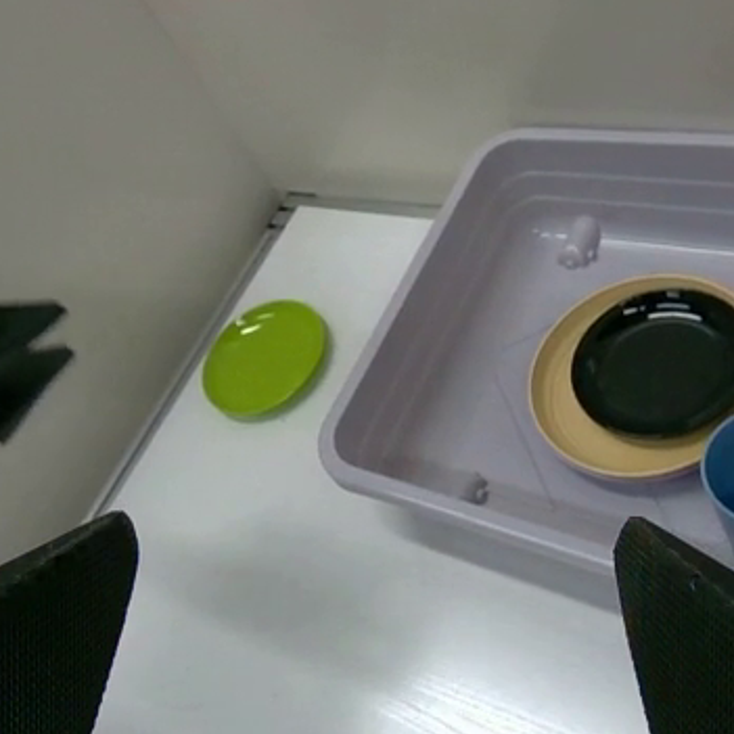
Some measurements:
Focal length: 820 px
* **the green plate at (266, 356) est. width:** 15.1 centimetres
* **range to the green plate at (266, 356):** 91.2 centimetres
